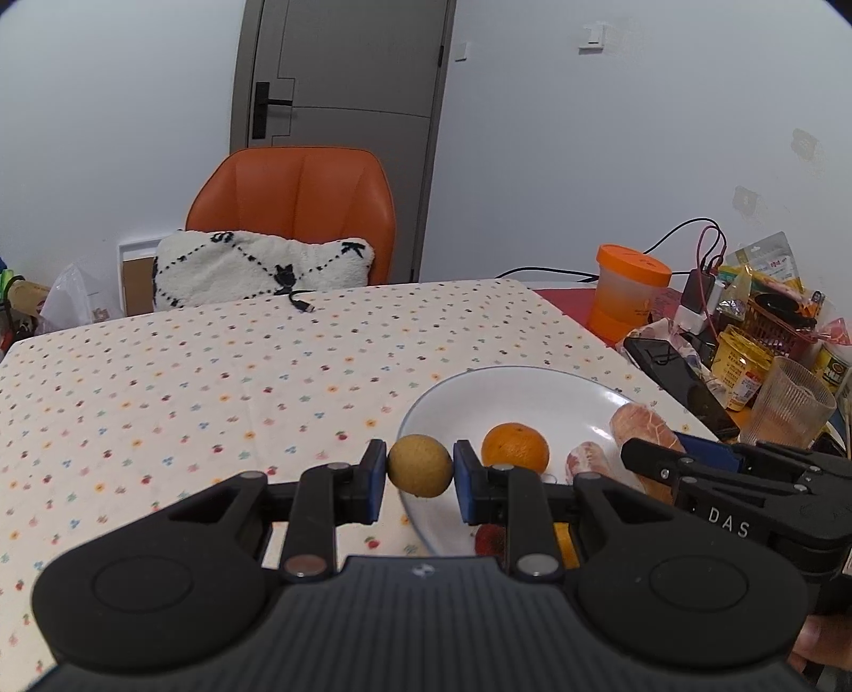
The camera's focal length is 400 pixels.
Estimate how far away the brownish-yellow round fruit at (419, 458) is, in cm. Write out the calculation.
Physical size ≈ 2.4 cm
Edge pixels: (419, 435), (419, 496)
Size in pixels = 496 - 435 = 61 px
Distance from the camera = focal length × physical size / size in pixels = 400 × 2.4 / 61 = 15.7 cm
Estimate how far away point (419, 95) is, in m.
1.463
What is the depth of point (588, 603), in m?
0.048
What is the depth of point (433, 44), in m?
1.346
